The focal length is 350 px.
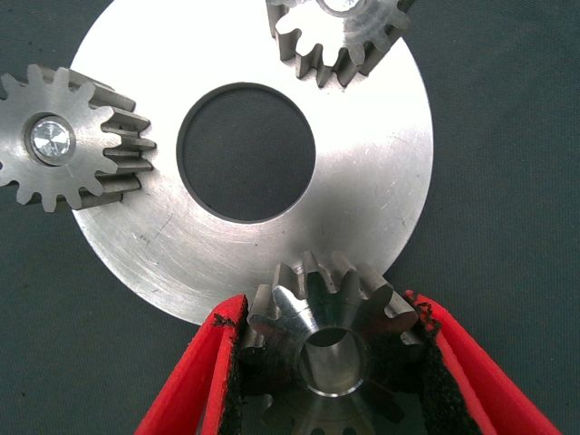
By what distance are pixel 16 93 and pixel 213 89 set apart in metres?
0.057

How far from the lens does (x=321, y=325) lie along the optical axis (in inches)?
2.96

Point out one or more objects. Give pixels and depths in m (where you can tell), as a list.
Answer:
- smaller gear [328, 340]
- disc [381, 181]: 0.129 m

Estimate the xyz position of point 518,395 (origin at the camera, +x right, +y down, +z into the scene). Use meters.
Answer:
(0.040, 0.033, 0.061)

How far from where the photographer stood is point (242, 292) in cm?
13.3

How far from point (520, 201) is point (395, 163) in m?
0.055

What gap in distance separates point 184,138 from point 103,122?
1.40 inches

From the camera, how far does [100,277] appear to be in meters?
0.139

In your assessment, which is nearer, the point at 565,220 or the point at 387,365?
the point at 387,365

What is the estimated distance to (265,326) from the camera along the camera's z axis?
7.5 cm

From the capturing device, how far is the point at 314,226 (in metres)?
0.131

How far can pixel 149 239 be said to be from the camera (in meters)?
0.130

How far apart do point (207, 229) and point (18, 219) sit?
7.7cm

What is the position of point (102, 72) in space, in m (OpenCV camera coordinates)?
(-0.068, -0.049, 0.121)

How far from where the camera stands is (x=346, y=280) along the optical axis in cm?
7.8

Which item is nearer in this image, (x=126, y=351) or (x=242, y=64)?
(x=242, y=64)

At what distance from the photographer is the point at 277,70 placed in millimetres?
122

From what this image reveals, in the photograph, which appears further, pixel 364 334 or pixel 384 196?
pixel 384 196
